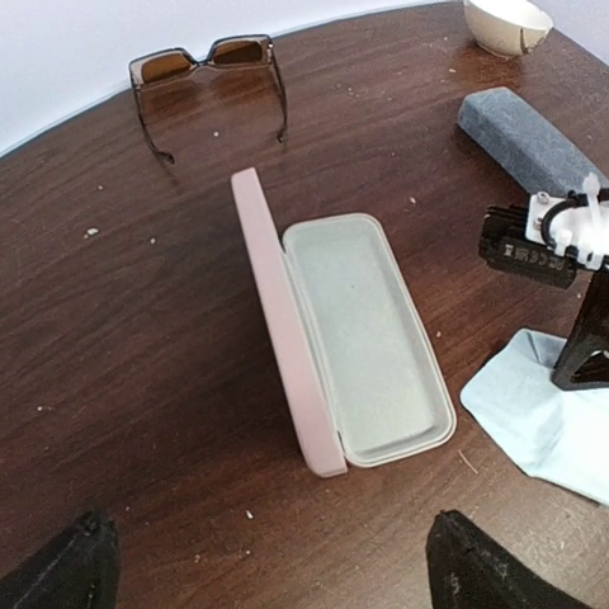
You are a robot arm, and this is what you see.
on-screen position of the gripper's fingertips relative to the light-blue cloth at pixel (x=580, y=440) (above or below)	below
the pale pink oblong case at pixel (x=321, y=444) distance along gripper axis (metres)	0.063
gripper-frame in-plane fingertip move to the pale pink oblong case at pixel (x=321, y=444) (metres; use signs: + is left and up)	[-0.019, -0.024]
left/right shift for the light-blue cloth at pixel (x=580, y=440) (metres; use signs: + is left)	-0.203
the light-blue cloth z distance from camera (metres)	0.222
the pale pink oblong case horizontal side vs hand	right
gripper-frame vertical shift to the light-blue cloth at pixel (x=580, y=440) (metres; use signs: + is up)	-0.079
